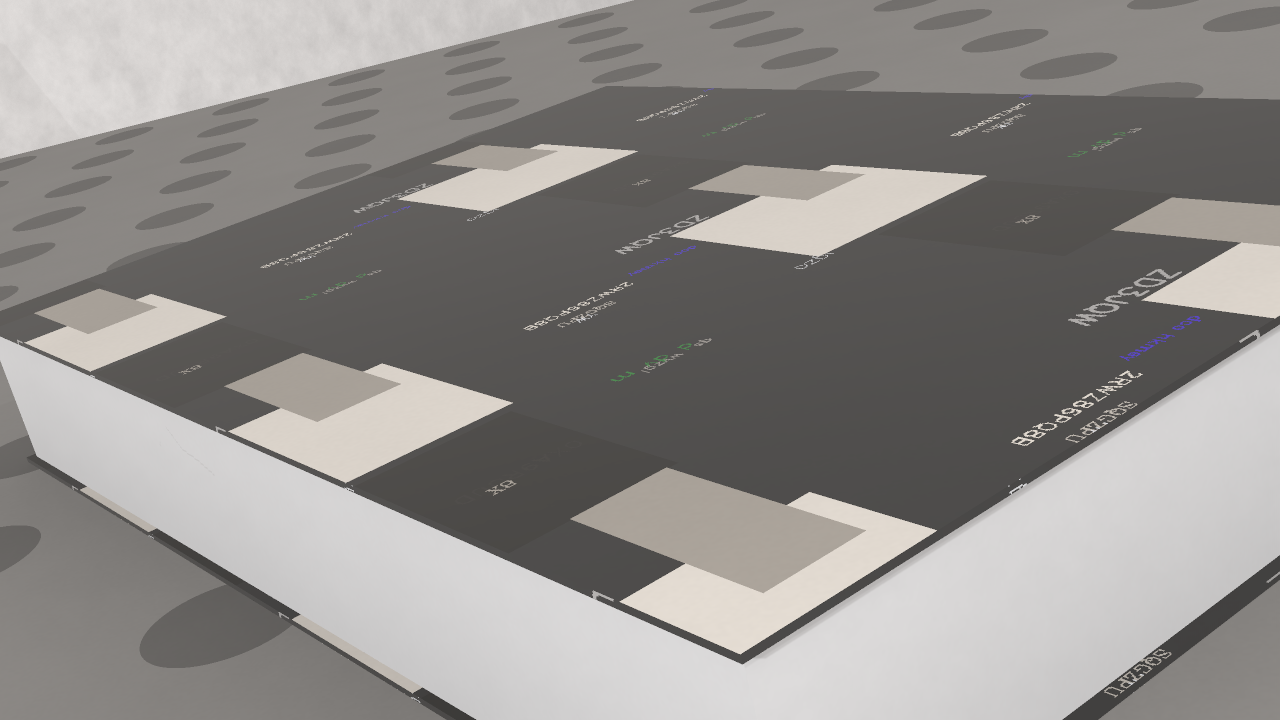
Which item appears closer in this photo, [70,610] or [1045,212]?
[1045,212]

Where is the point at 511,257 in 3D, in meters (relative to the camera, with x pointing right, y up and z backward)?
(-0.021, 0.017, -0.273)

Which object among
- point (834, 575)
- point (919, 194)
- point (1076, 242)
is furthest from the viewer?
point (919, 194)

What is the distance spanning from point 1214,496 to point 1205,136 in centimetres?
8.5

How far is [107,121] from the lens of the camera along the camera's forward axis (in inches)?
109.64

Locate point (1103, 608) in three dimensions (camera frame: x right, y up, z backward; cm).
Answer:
(4.8, -2.6, -17.2)

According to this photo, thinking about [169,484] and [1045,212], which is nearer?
[1045,212]

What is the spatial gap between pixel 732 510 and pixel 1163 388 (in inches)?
1.79

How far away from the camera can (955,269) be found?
0.715 feet

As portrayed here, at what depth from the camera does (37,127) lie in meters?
2.672

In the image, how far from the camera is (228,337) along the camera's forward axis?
267 mm

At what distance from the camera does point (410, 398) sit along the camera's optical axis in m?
0.219

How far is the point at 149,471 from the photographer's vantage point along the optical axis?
0.267m

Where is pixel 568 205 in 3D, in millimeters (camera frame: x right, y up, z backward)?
(-13, 27, -297)

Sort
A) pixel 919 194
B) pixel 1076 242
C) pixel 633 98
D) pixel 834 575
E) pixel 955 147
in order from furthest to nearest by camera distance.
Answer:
pixel 633 98 → pixel 955 147 → pixel 919 194 → pixel 1076 242 → pixel 834 575

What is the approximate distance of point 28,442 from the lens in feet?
1.118

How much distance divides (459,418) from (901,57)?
325 mm

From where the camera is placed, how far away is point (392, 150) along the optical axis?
0.547 meters

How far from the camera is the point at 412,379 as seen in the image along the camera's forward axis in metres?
0.226

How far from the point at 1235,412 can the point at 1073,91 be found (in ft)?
0.816

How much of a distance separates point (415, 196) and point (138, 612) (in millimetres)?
113

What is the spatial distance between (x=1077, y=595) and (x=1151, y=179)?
86mm

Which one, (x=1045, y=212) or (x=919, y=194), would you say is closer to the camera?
(x=1045, y=212)
